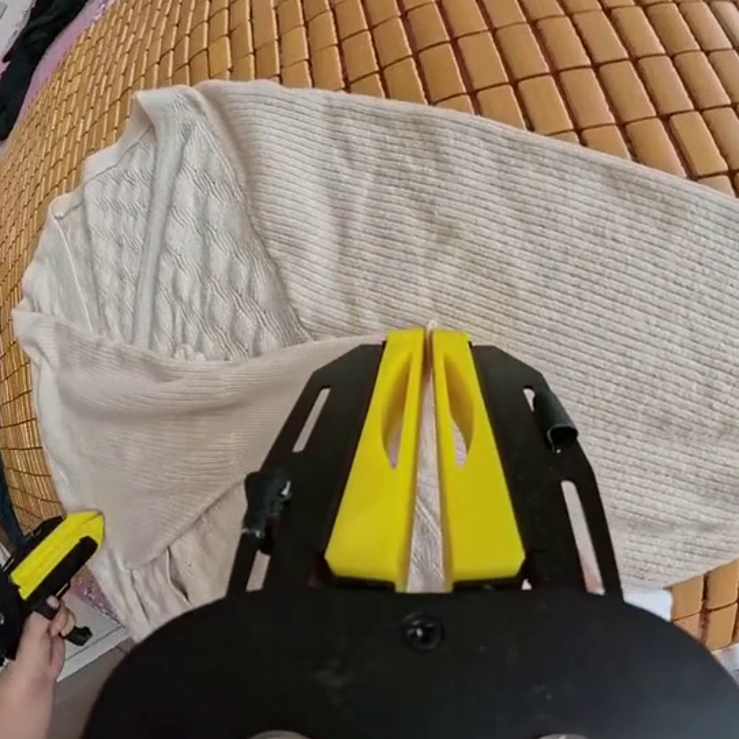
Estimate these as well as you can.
The depth of the spot at pixel (285, 537) is 6.7 centimeters.
Taking depth into account, the spot at pixel (516, 244) and the spot at pixel (606, 338) are 6.0 centimeters apart.
Measured in 3D, the distance from the spot at pixel (285, 537) to the spot at pixel (117, 303) is 32.3 centimeters.
The real-world distance between the spot at pixel (382, 201) and the spot at pixel (501, 291) is approximately 7.8 centimeters.
The camera is separated from the spot at pixel (263, 402) by 22.1 centimeters.
In camera coordinates, the spot at pixel (382, 201) has a depth of 18.6 centimeters.
From the camera's viewpoint, the closer of the spot at pixel (117, 303) and the spot at pixel (606, 338) is the spot at pixel (606, 338).
The camera is separated from the spot at pixel (501, 291) by 16.4 centimeters.
